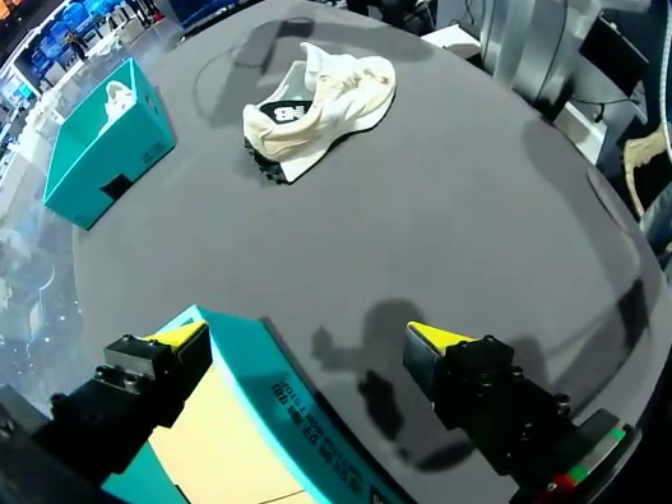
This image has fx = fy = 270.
### Figure out whether the spot at (209, 124) or the sneaker seen at (324, 105) is nearer the camera.
The sneaker seen at (324, 105).

### Roughly how much farther back than the spot at (126, 64) is the spot at (355, 0)?
772 millimetres.

### The spot at (143, 59) or the spot at (299, 42): which one is farther away from the camera?
The spot at (143, 59).

### Give an estimate of the distance between the spot at (361, 419) and the sneaker seen at (324, 105).
387 millimetres.

### How far from the camera would you say the spot at (248, 97) is?
461 millimetres.

### Tell me if the spot at (361, 419) is nearer to the camera than 140 millimetres. Answer yes or no.
No.

### How far from the spot at (126, 64) is the spot at (248, 97)?
433 millimetres.

